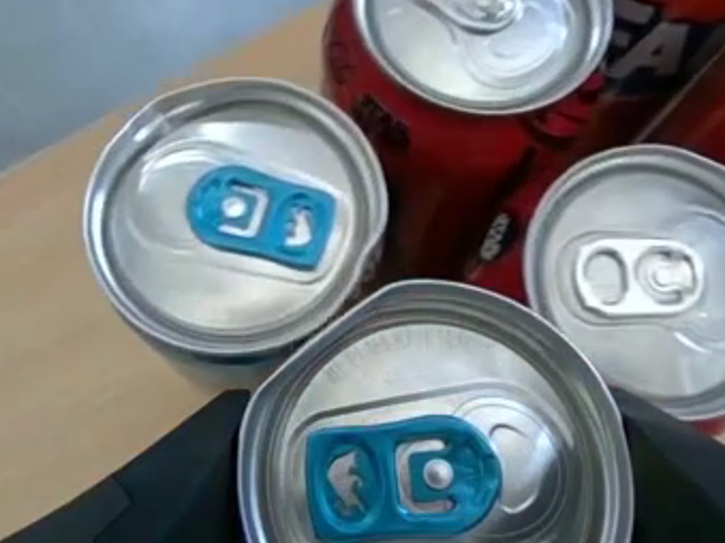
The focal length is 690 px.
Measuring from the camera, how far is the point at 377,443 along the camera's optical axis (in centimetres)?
8.4

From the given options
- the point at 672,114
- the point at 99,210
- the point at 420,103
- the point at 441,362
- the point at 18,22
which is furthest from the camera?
the point at 18,22

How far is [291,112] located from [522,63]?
0.165ft

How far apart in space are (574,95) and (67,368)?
7.42 inches

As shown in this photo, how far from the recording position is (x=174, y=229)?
122mm

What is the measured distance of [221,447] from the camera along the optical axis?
0.081 metres

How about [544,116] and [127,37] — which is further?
[127,37]

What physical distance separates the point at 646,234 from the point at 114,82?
131.0 cm

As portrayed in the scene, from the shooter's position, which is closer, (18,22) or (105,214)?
(105,214)

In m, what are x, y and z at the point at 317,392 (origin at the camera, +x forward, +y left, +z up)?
(0.088, 0.006, -0.016)

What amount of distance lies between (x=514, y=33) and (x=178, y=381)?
0.529 ft

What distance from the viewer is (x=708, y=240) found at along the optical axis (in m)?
0.139

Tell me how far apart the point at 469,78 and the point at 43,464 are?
0.617ft

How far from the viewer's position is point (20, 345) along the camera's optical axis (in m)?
0.241

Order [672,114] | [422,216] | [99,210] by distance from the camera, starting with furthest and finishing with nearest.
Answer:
[672,114]
[422,216]
[99,210]

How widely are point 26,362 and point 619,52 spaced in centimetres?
21.6

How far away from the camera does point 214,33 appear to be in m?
1.341

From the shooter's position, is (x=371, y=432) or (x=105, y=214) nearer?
(x=371, y=432)

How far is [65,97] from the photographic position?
4.169 ft

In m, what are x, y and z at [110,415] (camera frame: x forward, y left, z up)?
(0.236, 0.088, -0.050)

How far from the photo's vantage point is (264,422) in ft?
0.282

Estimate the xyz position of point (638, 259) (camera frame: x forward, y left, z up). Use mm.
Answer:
(136, -53, 2)

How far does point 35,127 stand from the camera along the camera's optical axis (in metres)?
1.247
